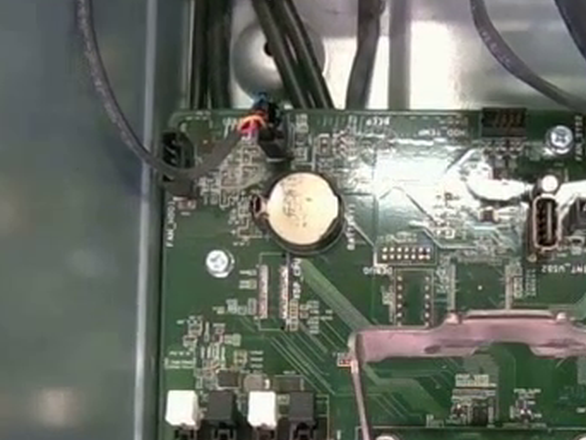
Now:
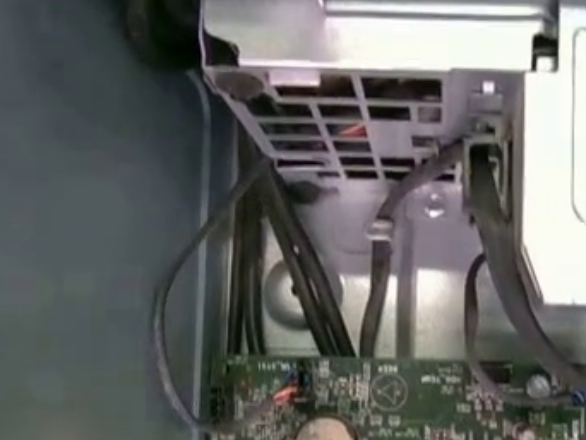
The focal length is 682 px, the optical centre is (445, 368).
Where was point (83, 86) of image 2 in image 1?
out of view
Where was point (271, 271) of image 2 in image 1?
[240, 34]
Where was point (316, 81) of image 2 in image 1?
out of view
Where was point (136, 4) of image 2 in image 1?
out of view
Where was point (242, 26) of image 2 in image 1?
out of view
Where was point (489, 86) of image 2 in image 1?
out of view
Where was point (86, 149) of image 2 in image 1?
out of view
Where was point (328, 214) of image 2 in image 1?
out of view
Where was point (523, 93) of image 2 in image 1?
out of view
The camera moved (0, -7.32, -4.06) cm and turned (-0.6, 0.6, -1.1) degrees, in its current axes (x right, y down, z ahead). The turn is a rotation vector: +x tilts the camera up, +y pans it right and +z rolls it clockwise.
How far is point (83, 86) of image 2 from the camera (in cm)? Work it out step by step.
Same point in image 1: out of view, so can't triangulate
Depth: about 15.1 cm
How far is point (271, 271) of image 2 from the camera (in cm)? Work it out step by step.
Same point in image 1: (240, 34)
Lens distortion: small
With the camera's turn undone = (240, 34) rotated by (0.6, -0.6, 1.1) degrees = (238, 20)
Disparity in y = 20 - 271 = -251 px
Pixels from centre = 20 - 368 = -348 px
Depth = (focal length * move down - pixels from centre * move ahead) / disparity = (682 * (-7.32) - (-348) * (-4.06)) / (-251) = (-4992.24 - 1412.88) / (-251) = -6405.12 / (-251) = 25.5 cm
